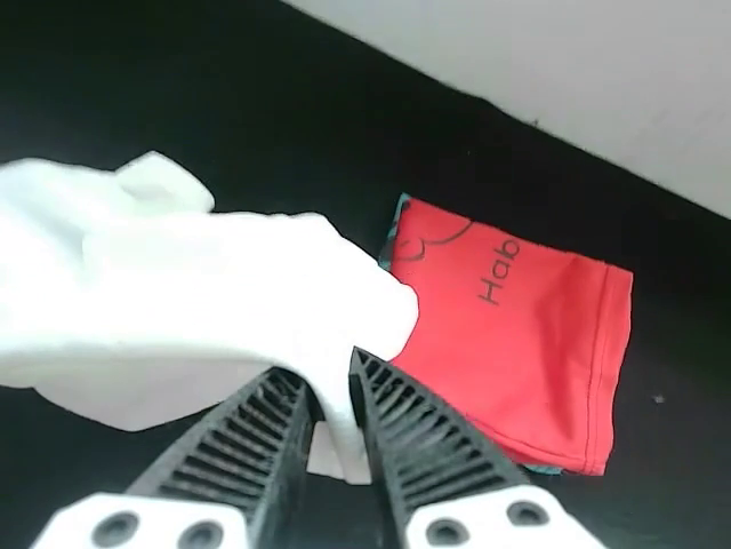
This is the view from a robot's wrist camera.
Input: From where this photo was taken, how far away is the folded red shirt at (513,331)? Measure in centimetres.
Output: 34.2 centimetres, roughly.
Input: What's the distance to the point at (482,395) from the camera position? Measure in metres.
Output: That's 0.308 metres.
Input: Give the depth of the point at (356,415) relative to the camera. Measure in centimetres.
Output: 12.0 centimetres, roughly.
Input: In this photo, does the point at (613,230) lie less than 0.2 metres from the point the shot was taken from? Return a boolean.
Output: False
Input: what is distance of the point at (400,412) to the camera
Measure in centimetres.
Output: Somewhere near 10.3 centimetres.
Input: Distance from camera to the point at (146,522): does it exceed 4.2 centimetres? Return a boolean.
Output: True
